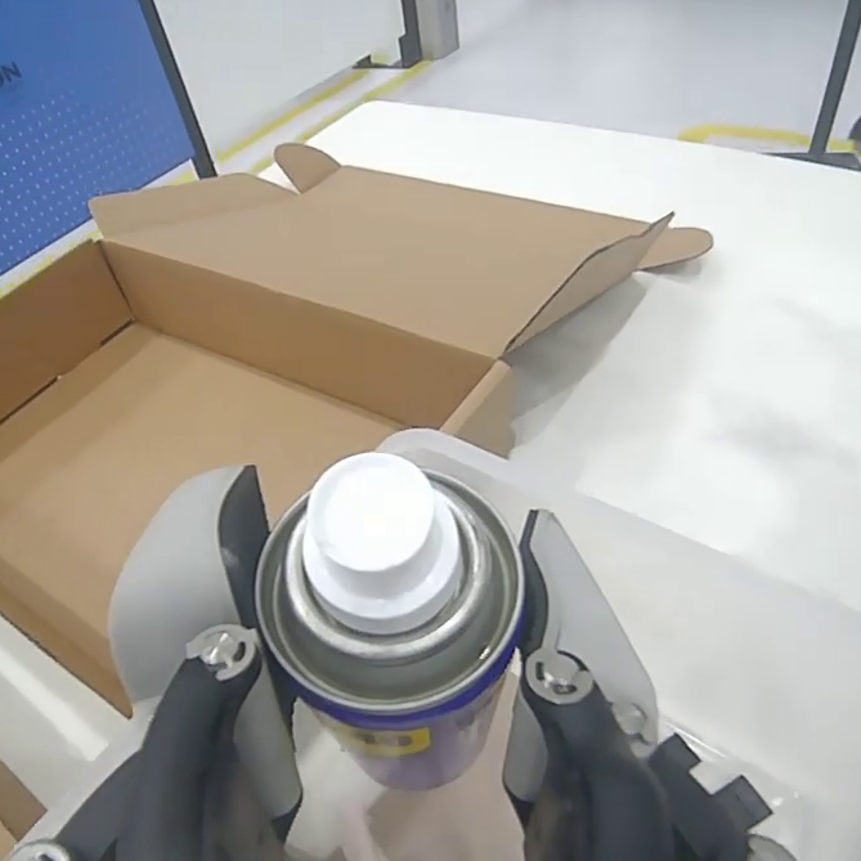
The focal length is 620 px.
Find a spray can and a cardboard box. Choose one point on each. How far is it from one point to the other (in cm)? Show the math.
Spray can: pixel (390, 577), depth ~ 9.0 cm
Cardboard box: pixel (236, 317), depth ~ 38.6 cm
Difference in the image plane ~ 16.6 cm
Depth difference = 38.6 - 9.0 = 29.6 cm
Straight-line distance = sqrt(difference in the image plane**2 + depth difference**2) = sqrt(16.6**2 + 29.6**2) = 33.9 cm
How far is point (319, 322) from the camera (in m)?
0.34
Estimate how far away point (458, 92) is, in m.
2.71
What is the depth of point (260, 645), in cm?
10.2
